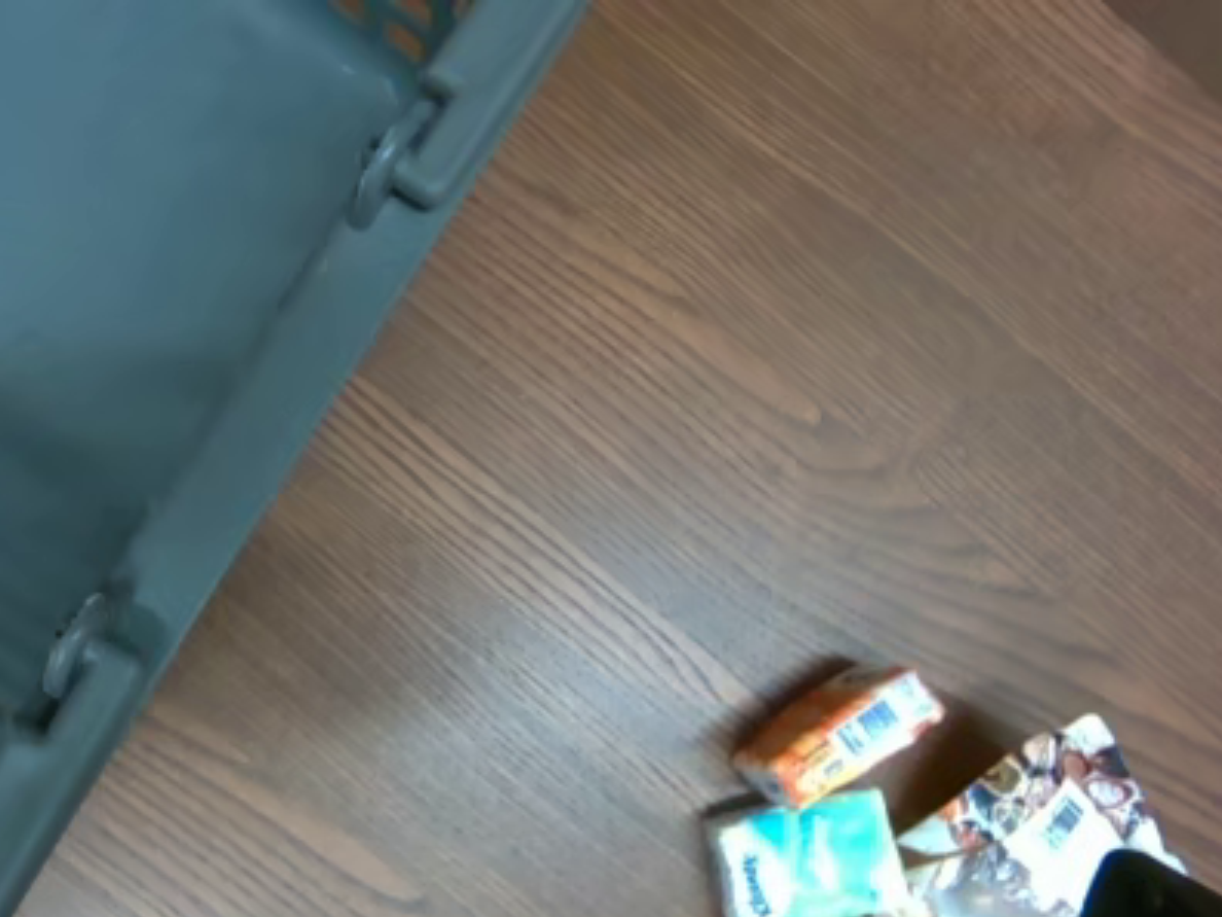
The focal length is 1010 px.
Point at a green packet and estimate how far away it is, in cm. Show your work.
Position in the image: (806, 862)
Edge pixels: (721, 885), (894, 839)
Span in pixels = √((894 - 721)² + (885 - 839)²) = 179 px
Real span ≈ 7.7 cm
Depth = focal length · real span / span in pixels = 1010 · 7.7 / 179 = 43.4 cm
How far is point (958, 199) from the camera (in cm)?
47.7
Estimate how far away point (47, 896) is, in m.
0.42
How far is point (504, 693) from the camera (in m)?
0.45
